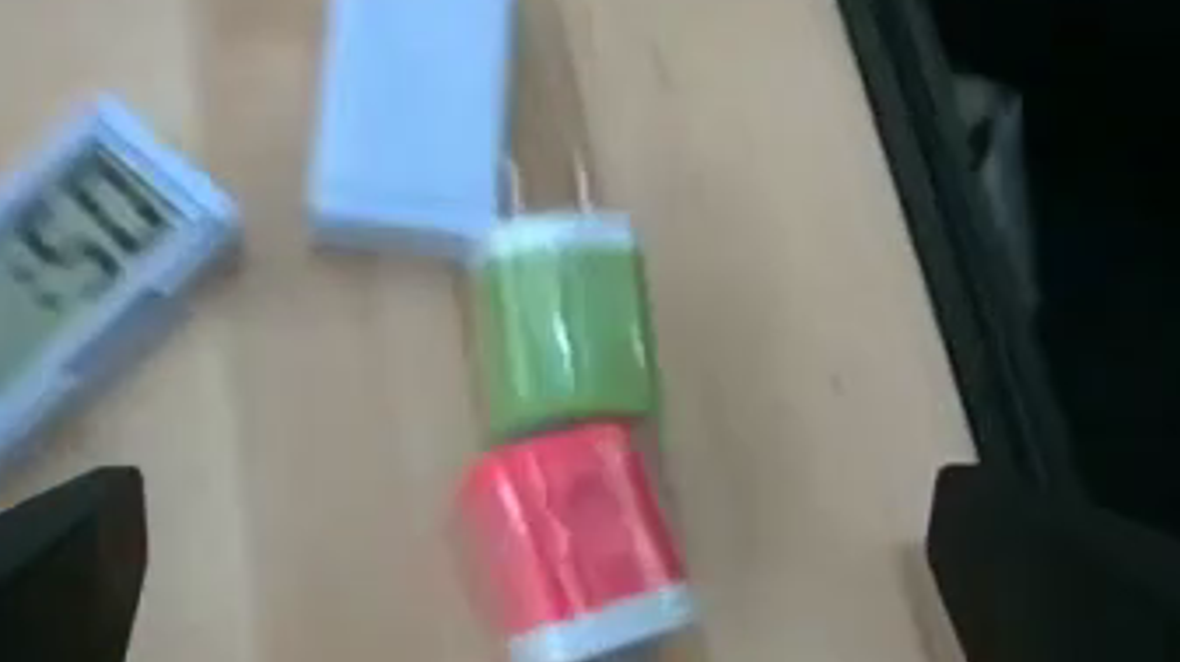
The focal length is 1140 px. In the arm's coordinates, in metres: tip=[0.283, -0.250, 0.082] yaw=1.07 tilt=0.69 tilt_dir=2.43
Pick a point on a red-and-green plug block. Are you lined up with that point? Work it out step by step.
Red-and-green plug block: at (565, 471)
Spot straight below the gripper: (415, 588)
Gap right in the picture ~ 0.020 m
Gap up in the picture ~ 0.016 m
Picture right, in the arm's axes = (cos(yaw), sin(yaw)) = (cos(1.07), sin(1.07)) = (0.480, 0.877)
Picture up, in the arm's axes = (-sin(yaw), cos(yaw)) = (-0.877, 0.480)
Move = gap right * picture right + gap up * picture up = 0.020 * (0.480, 0.877) + 0.016 * (-0.877, 0.480) = (-0.004, 0.025) m
Goal = tip + move = (0.283, -0.250) + (-0.004, 0.025) = (0.279, -0.225) m
Distance to move = sqrt((-0.004)**2 + 0.025**2) = 0.025 m
Lined up (within 0.02 m)? 0.025 >= 0.02, so no
